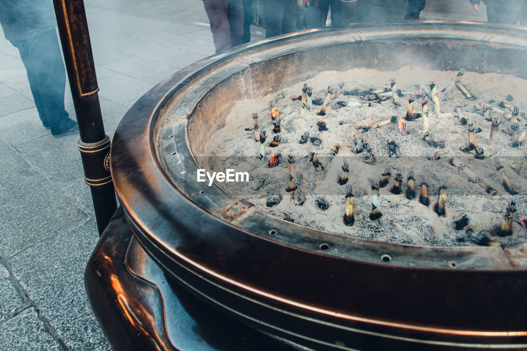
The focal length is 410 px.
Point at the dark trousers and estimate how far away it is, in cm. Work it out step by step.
Pixel: (46, 78)
Edge pixels: (36, 36), (57, 133)
Size in the image = √((57 - 36)² + (133 - 36)²) = 99 px
True size ≈ 75.0 cm
Depth = focal length × true size / size in the image = 410 × 75.0 / 99 = 310.6 cm
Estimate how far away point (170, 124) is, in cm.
168.9
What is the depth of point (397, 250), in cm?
110.3
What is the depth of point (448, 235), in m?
1.486
